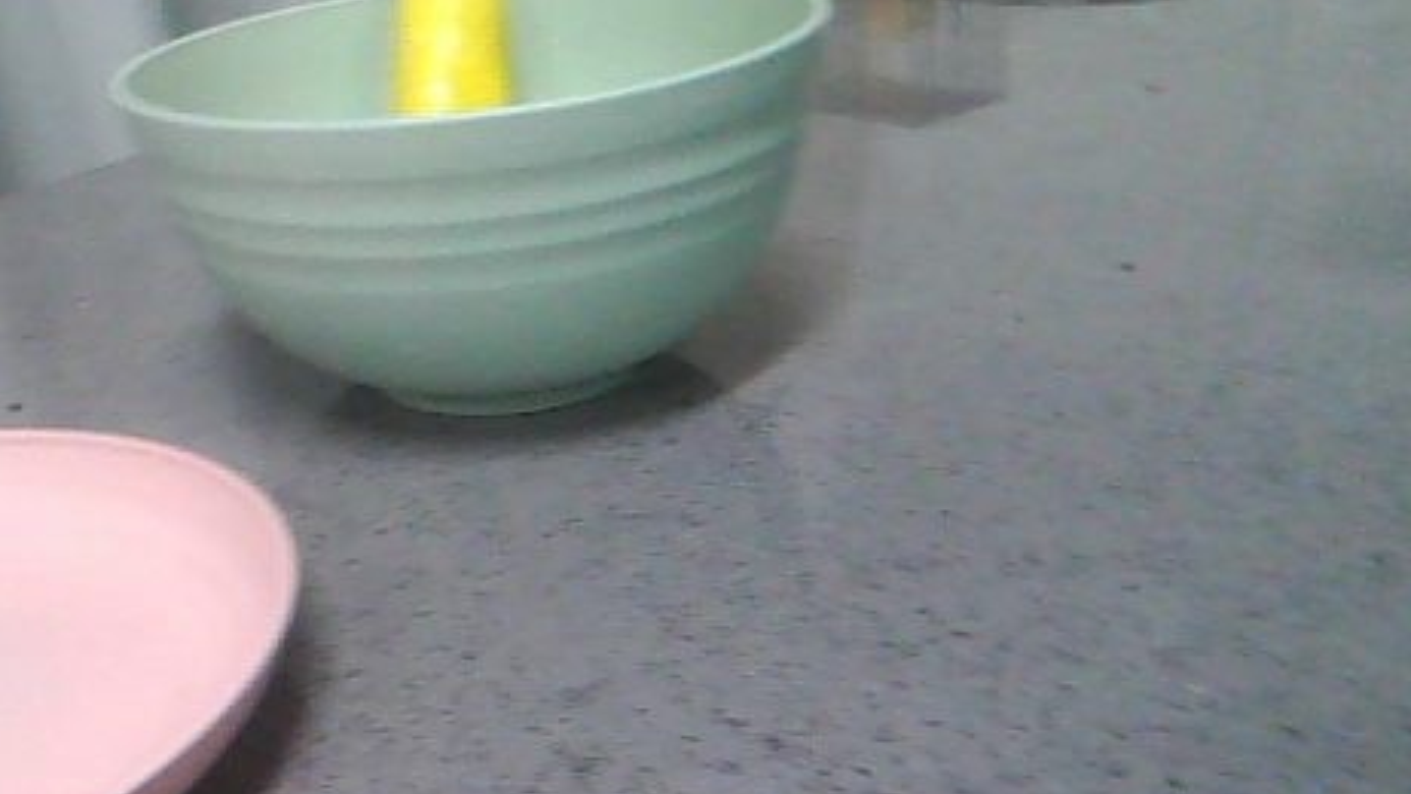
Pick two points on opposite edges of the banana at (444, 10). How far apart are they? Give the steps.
True size ≈ 3.4 cm
Edges: (395, 10), (502, 10)
Apparent size = 502 - 395 = 107 px
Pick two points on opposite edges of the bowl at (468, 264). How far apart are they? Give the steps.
True size ≈ 16.1 cm
Edges: (183, 234), (796, 161)
Apparent size = √((796 - 183)² + (234 - 161)²) = 617 px
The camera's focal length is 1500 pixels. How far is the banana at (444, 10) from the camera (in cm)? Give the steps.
Distance from the camera = focal length × true size / apparent size = 1500 × 3.4 / 107 = 47.7 cm
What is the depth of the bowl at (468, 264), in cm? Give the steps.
Distance from the camera = focal length × true size / apparent size = 1500 × 16.1 / 617 = 39.1 cm
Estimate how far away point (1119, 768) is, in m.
0.270
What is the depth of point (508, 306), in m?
0.368
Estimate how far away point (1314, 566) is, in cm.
32.2
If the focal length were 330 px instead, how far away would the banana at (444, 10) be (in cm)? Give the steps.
Distance from the camera = focal length × true size / apparent size = 330 × 3.4 / 107 = 10.5 cm
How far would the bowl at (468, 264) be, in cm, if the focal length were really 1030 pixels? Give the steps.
Distance from the camera = focal length × true size / apparent size = 1030 × 16.1 / 617 = 26.9 cm
